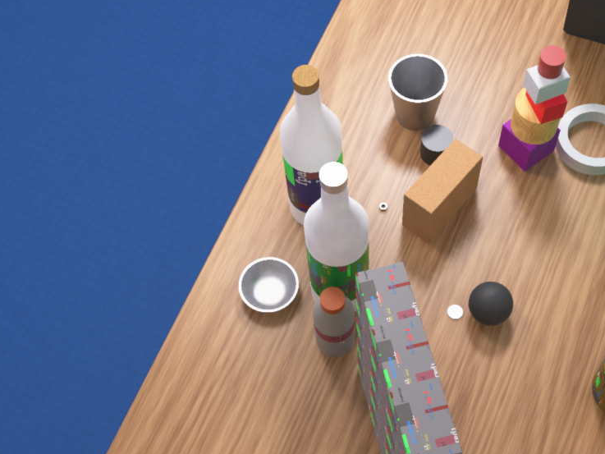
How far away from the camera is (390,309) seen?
1039mm

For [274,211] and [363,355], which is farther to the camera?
[274,211]

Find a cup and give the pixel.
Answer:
(417, 85)

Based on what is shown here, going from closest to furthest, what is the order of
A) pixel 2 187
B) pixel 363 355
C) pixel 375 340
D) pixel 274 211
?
pixel 375 340 → pixel 363 355 → pixel 274 211 → pixel 2 187

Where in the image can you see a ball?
[491, 303]

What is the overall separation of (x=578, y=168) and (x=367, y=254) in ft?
1.21

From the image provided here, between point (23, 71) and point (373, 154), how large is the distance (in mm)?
1480

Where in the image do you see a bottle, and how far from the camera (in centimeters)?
(334,323), 123.9 centimeters

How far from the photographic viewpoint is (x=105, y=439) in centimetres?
220.0

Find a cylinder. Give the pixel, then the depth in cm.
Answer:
[551, 61], 126.8 cm

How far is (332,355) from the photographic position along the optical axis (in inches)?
52.03

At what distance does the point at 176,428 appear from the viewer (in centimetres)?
129.6

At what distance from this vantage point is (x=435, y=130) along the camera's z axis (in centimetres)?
142.9

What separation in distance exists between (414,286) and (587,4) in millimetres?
462

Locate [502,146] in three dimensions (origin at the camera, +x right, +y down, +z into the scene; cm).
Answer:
(28.0, -11.3, 144.8)

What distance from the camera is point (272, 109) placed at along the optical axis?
2.56 meters

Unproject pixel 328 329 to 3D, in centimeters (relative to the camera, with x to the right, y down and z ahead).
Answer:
(3.2, 12.4, 124.7)

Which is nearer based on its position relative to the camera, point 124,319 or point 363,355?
point 363,355

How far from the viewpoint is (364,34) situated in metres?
1.56

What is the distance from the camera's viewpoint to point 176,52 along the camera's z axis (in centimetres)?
266.1

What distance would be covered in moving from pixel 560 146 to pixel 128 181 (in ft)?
4.31
